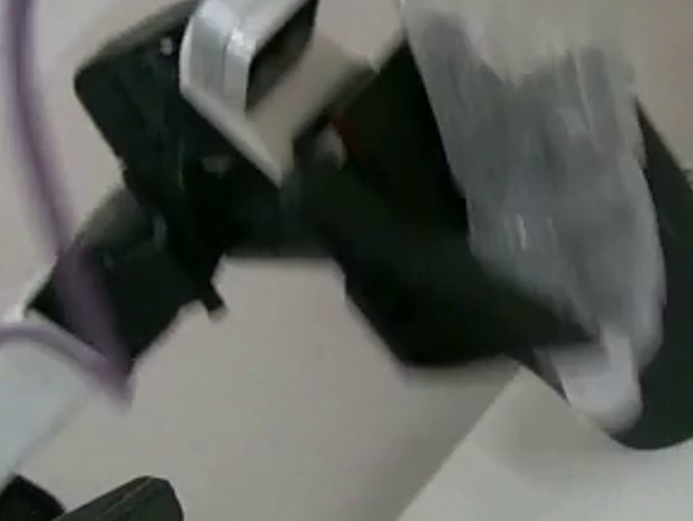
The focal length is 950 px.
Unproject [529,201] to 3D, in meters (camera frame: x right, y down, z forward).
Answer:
(0.062, -0.020, 0.320)

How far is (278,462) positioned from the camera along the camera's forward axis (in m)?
1.027

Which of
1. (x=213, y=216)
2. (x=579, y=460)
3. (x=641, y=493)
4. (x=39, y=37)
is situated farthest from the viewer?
(x=39, y=37)

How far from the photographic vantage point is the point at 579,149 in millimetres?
312

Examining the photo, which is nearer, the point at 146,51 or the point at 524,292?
the point at 524,292

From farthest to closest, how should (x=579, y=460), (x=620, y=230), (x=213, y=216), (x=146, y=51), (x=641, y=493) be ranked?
(x=579, y=460), (x=641, y=493), (x=213, y=216), (x=146, y=51), (x=620, y=230)

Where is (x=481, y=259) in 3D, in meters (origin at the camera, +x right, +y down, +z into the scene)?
(0.048, 0.000, 0.331)

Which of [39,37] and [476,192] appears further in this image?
[39,37]

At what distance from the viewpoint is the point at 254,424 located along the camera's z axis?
39.86 inches

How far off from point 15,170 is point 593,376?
2.328ft

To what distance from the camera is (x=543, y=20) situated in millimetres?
307

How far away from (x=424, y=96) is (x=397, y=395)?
28.97 inches

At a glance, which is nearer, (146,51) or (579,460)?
(146,51)

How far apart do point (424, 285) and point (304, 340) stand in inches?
27.60

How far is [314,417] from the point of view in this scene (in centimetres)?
103.5

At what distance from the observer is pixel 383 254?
328mm

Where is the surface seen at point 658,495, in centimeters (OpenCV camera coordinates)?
(25.1, 18.9, 72.4)

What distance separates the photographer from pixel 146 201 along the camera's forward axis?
16.96 inches

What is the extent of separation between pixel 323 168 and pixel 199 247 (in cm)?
12.0

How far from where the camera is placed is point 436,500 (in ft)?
3.178

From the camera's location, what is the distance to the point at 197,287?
17.18 inches

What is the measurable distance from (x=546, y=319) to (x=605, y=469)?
527mm

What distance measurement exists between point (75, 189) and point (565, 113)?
698mm
